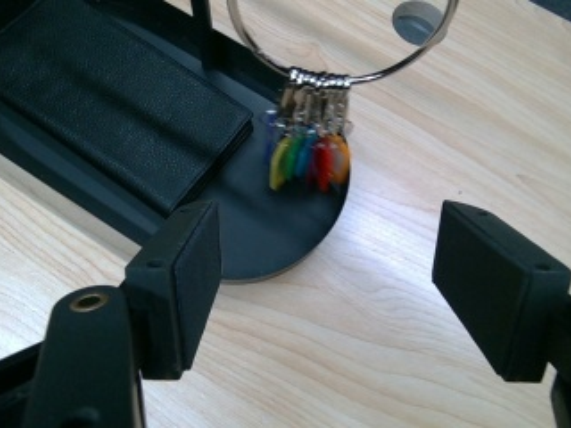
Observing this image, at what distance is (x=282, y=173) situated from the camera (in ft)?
0.868

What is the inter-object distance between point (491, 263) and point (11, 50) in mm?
338

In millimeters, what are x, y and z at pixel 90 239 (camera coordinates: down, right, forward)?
(17, -131, 264)

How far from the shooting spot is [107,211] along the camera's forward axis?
268 mm

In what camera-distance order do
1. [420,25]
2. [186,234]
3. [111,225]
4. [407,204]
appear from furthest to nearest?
1. [420,25]
2. [407,204]
3. [111,225]
4. [186,234]

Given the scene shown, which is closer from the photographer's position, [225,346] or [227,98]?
[225,346]

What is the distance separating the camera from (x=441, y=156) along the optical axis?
0.300 metres

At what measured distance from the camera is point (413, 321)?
26.1 cm

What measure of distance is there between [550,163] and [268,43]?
24.9 centimetres

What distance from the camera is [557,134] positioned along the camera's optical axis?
312mm

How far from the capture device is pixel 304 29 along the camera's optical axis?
32.7 cm

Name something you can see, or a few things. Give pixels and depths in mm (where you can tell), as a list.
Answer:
- black wallet (107, 98): 275 mm
- ring (402, 65)

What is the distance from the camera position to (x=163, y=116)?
0.897 ft

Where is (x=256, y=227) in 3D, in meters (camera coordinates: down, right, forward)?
(0.009, -0.020, 0.271)

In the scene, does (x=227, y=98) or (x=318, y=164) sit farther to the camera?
(x=227, y=98)

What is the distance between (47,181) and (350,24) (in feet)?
0.881

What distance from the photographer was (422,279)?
270mm

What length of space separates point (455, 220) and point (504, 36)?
0.332 metres
